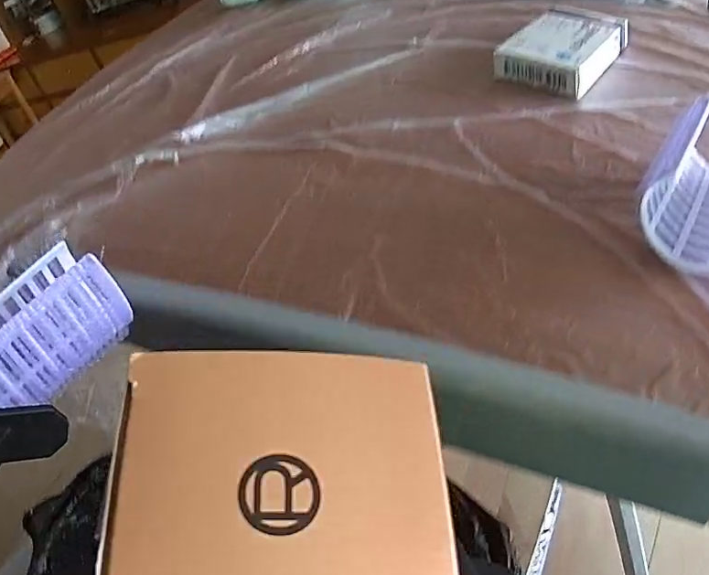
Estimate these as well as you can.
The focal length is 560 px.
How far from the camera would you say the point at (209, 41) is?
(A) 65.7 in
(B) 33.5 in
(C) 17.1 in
C
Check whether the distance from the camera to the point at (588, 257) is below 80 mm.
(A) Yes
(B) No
B
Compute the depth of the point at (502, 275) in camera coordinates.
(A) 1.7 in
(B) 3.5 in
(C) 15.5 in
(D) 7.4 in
D
